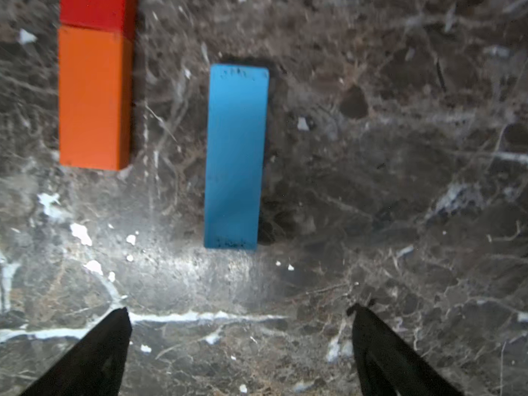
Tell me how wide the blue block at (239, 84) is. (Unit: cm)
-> 2.8 cm.
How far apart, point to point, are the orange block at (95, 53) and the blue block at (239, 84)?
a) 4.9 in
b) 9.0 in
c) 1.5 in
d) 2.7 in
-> d)
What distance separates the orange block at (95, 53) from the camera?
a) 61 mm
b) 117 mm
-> b)
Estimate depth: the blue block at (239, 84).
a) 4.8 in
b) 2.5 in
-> a)
